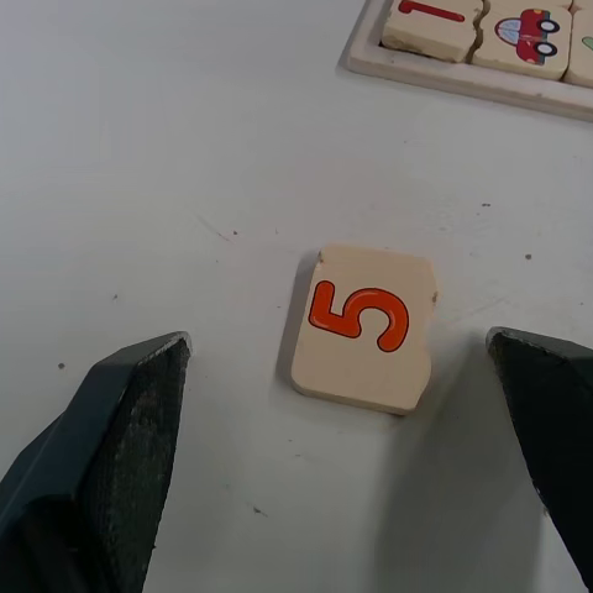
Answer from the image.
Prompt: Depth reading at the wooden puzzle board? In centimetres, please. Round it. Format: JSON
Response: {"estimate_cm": 14}

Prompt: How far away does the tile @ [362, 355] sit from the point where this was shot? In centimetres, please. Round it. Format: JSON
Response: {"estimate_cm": 10}

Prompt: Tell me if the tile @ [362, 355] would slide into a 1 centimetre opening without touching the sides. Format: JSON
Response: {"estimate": false}

